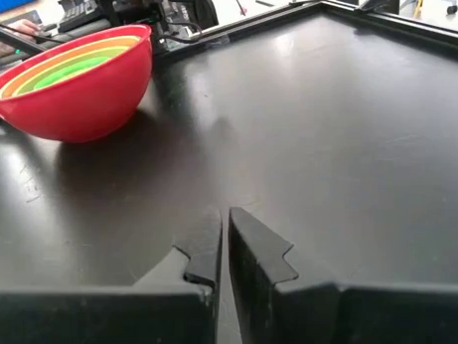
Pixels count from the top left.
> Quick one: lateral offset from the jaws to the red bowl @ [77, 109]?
Left by 157 mm
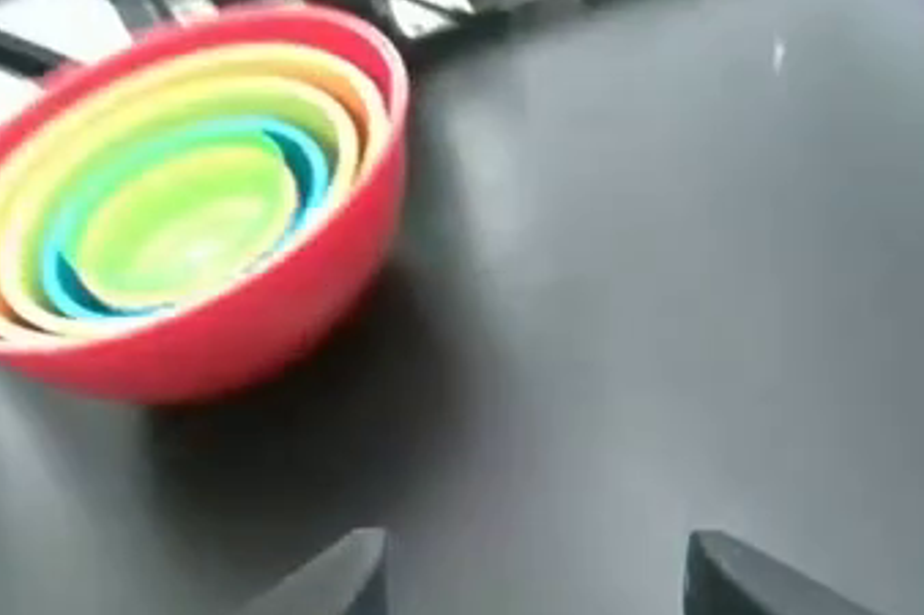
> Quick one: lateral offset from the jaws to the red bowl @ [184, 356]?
Left by 131 mm
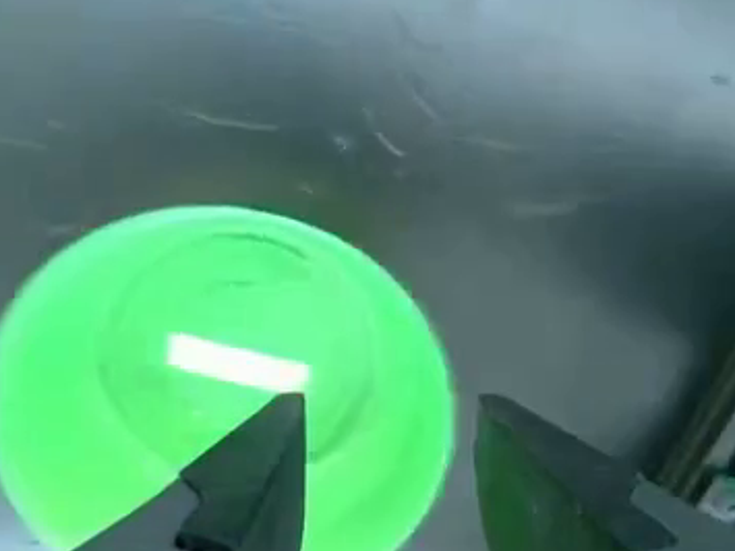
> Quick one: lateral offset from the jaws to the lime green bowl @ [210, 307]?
Left by 43 mm
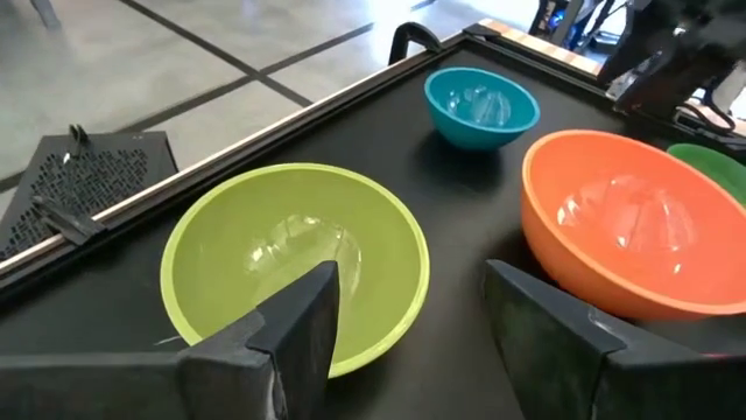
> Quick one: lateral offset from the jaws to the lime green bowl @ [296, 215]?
Left by 89 mm
